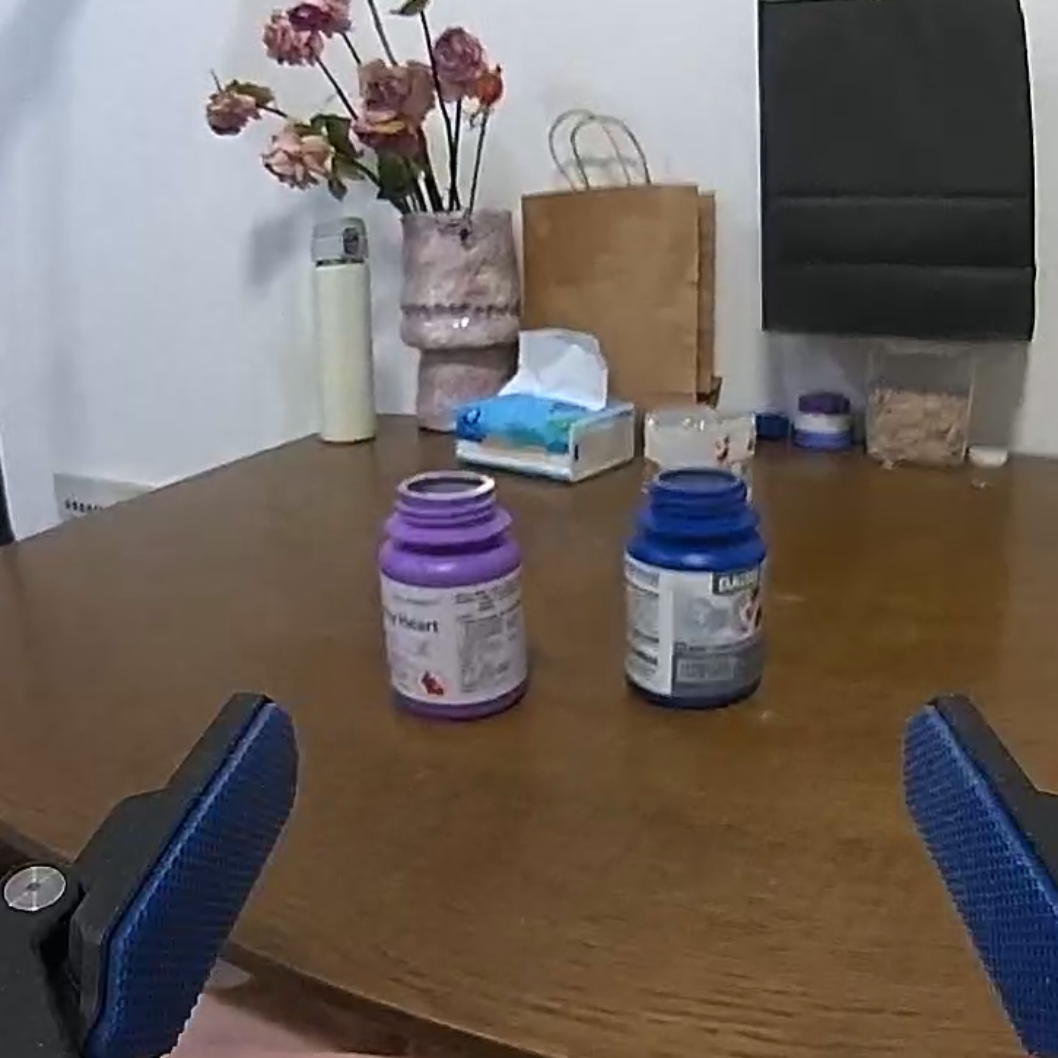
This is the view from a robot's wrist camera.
> Compute the real length of the blue can at column 690, row 561. (Unit: meters)
About 0.105 meters
> Determine whether the blue can at column 690, row 561 is narrower than 0.1 meters. (Y/N)
Y
> Taking depth into account, what's the distance between the purple bottle at column 448, row 542 and the blue can at column 690, row 561? (Unit: meters)
About 0.101 meters
